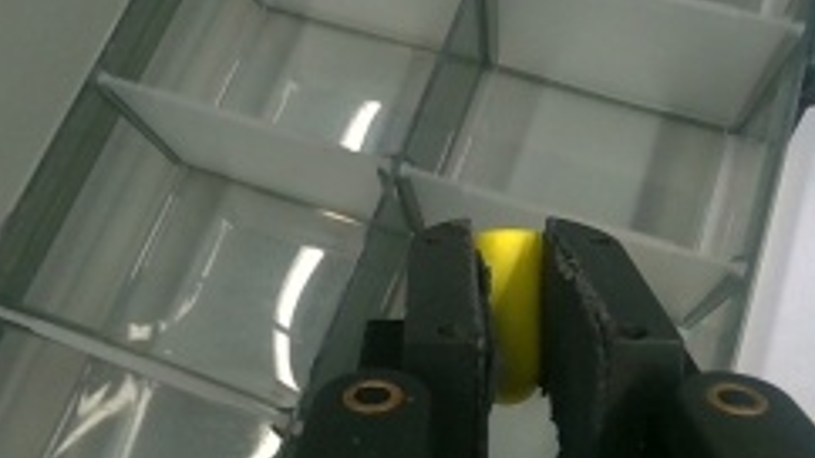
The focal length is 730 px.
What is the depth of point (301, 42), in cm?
18.6
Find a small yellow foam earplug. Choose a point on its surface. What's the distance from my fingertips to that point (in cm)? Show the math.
Where the fingertips would meet: at (511, 277), depth ≈ 11.2 cm
Small yellow foam earplug: at (510, 247), depth ≈ 9.0 cm
Forward = object depth − fingertip depth = 9.0 − 11.2 = -2.2 cm
Right of the fingertips ≈ -0.2 cm
Down from the fingertips ≈ -0.5 cm
Total distance = √(forward² + right² + down²) = √((-2.2)² + (-0.2)² + (-0.5)²) = 2.3 cm
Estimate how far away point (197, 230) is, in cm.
17.1
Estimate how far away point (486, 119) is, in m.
0.175
